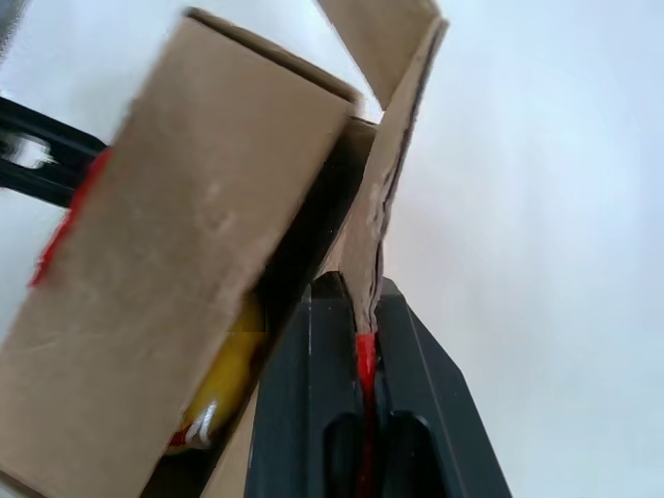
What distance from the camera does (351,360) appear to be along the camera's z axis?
0.061 metres

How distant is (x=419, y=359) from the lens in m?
0.063

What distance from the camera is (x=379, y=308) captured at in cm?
6.9
